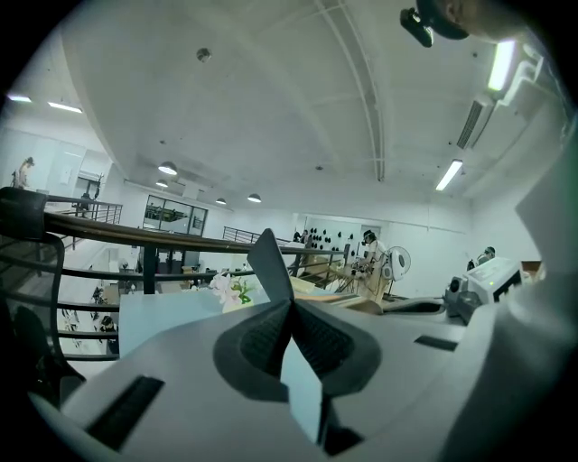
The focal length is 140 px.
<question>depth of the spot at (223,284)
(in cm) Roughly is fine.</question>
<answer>42 centimetres</answer>
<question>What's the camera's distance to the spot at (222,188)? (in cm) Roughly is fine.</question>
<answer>581 centimetres</answer>
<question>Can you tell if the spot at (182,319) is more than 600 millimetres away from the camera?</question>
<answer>no</answer>
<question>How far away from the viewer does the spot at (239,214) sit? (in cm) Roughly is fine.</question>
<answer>598 centimetres</answer>
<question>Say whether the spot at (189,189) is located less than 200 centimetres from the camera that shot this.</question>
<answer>no</answer>
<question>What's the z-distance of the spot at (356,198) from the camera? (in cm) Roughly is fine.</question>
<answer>352 centimetres</answer>
